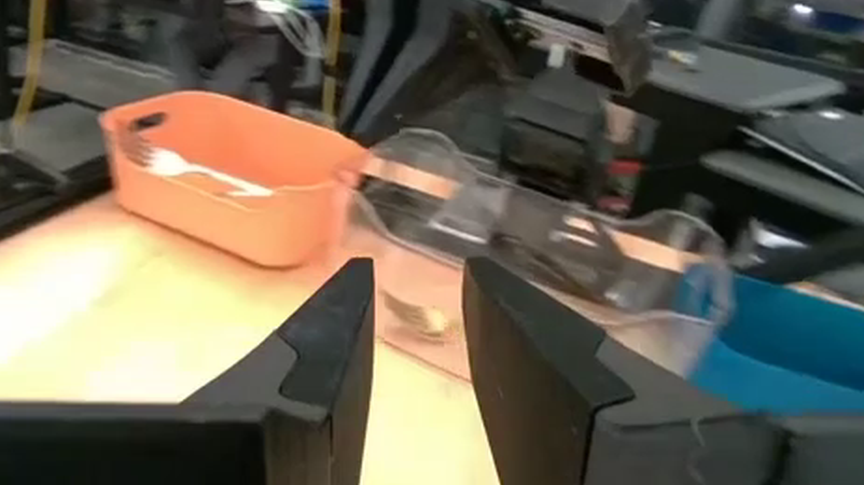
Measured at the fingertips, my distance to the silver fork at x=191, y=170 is 17.1 inches.
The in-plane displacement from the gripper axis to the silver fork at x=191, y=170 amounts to 6.1 inches to the left and 4.6 inches down.
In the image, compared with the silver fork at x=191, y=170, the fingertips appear lower.
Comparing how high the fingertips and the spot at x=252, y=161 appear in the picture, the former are lower.
